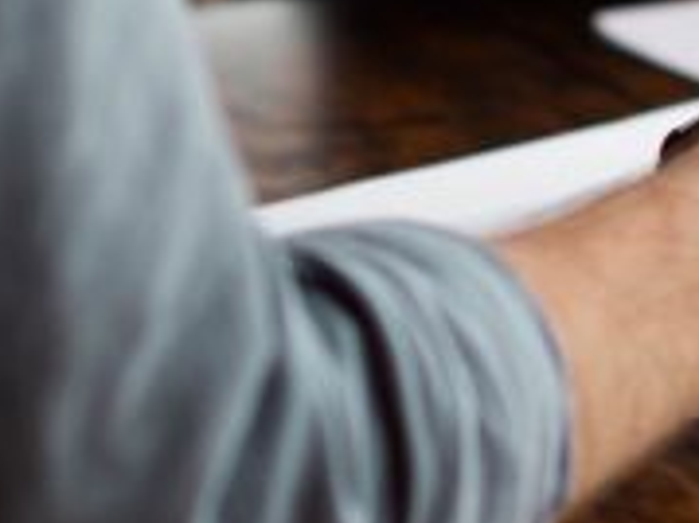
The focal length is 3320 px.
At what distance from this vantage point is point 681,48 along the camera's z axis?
58.4 inches

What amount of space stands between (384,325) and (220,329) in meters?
0.08

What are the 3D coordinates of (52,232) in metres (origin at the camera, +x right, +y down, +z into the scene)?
(-0.06, -0.01, 0.73)

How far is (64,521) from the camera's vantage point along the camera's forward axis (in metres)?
0.76

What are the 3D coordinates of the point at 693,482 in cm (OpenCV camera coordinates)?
(10, 7, 101)

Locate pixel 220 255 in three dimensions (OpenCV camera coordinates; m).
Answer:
(-0.03, 0.00, 0.77)

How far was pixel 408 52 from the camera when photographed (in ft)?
4.98

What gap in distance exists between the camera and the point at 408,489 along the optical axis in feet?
2.72

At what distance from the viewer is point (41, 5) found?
0.71 m

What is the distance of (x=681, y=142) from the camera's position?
1021 mm

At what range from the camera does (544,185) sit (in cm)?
126

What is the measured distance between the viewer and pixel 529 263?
0.92 m

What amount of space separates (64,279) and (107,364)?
0.02m

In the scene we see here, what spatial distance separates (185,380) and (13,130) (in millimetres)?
81

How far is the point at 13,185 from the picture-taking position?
720mm
